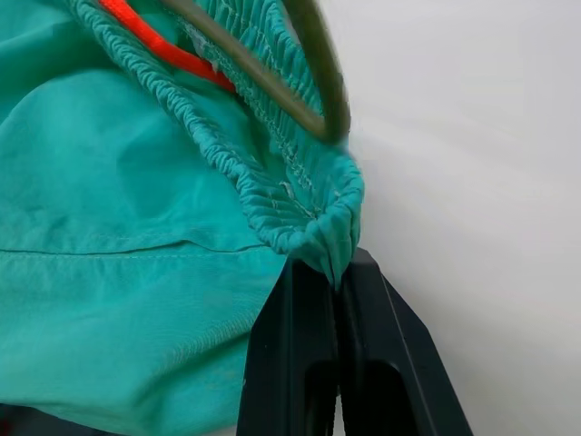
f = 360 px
<question>Quick one: depth of the spot at x=347, y=239? I need it in inches.</question>
<answer>2.8 in.</answer>
<question>Who is nearer to the camera, the spot at x=267, y=123 or the spot at x=351, y=181?</question>
<answer>The spot at x=351, y=181.</answer>
<question>Let me check the distance from the spot at x=267, y=123 to the spot at x=347, y=239. I need it in inches.</question>
<answer>2.0 in.</answer>
<question>Okay, the spot at x=299, y=190 versus the spot at x=364, y=331: which one's closer to the camera?</question>
<answer>The spot at x=364, y=331.</answer>
<question>In this picture, how far from the camera is the spot at x=207, y=254? I need it in inches.</question>
<answer>4.5 in.</answer>
<question>Say how far the spot at x=351, y=181 is from the spot at x=150, y=375. I need it in inches.</question>
<answer>2.9 in.</answer>
